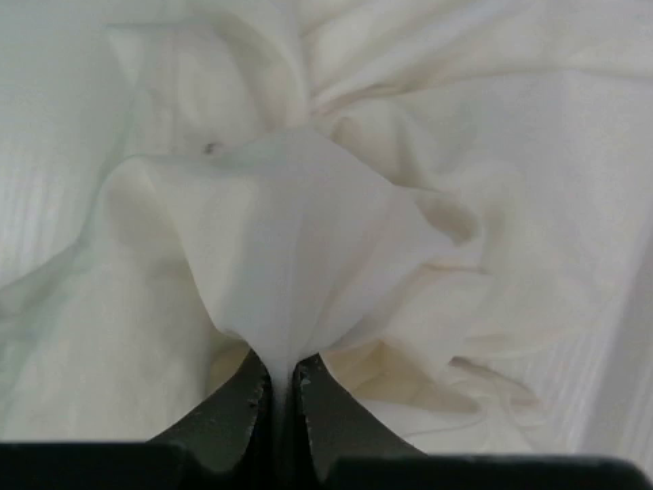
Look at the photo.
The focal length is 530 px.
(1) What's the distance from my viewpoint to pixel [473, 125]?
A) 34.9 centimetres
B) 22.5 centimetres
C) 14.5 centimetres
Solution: B)
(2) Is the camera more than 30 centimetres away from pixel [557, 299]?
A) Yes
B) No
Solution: B)
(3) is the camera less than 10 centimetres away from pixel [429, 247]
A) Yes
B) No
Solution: B)
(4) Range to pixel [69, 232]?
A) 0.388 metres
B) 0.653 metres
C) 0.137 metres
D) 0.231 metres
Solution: D)
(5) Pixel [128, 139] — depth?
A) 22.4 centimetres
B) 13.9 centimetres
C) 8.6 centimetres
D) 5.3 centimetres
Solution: A)
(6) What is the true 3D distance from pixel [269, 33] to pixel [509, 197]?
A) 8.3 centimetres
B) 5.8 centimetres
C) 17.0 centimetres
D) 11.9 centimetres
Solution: D)
